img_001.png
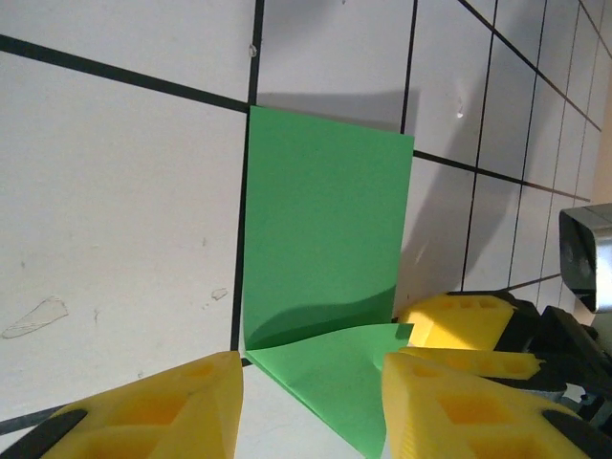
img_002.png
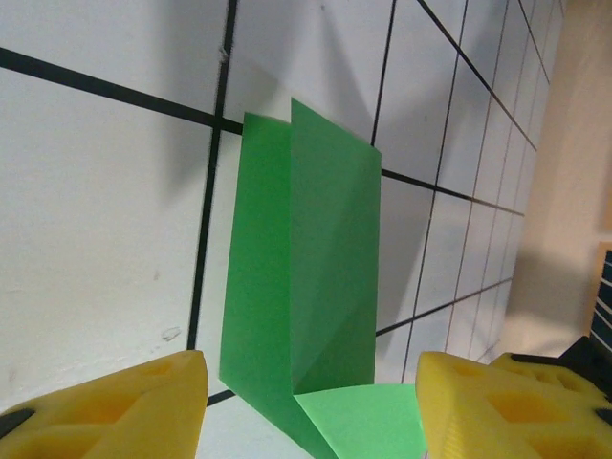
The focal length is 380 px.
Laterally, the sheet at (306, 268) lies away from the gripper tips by 0.001 m to the left.
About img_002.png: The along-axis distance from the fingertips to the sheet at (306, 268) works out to 0.045 m.
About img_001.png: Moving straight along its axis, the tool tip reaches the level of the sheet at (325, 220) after 0.091 m.
